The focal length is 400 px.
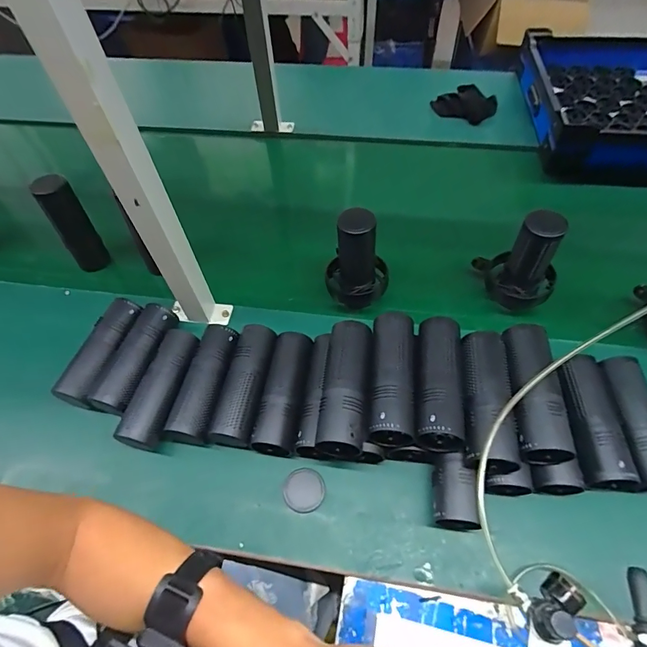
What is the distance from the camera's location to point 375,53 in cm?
223.8

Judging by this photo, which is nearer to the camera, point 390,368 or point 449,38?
point 390,368

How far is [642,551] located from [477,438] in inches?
9.41

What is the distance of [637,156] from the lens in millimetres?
793

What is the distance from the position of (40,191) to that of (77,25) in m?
0.33

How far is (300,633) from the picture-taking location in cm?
29.9

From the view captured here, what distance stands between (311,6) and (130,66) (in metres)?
0.69

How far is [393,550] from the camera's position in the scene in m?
0.47

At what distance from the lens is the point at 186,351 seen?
58.1 cm

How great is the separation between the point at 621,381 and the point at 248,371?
0.49 meters

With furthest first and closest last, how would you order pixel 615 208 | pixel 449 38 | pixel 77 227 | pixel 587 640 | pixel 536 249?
1. pixel 449 38
2. pixel 615 208
3. pixel 77 227
4. pixel 536 249
5. pixel 587 640

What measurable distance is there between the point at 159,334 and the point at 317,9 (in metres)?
1.45

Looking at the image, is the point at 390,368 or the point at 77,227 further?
the point at 77,227

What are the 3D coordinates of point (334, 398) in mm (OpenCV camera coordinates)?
(13, 86, 466)

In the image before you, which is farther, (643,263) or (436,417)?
(643,263)

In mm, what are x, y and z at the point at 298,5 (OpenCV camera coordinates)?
(-87, -1128, 1430)

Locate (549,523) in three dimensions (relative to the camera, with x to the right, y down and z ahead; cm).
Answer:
(26.9, 23.8, 48.0)

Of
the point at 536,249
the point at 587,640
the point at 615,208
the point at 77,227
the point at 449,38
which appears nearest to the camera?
the point at 587,640

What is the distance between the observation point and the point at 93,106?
0.37 m

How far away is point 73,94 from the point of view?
1.218 ft

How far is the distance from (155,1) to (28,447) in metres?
1.68

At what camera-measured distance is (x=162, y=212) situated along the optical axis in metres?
0.49

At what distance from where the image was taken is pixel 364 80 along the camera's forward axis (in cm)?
124.1
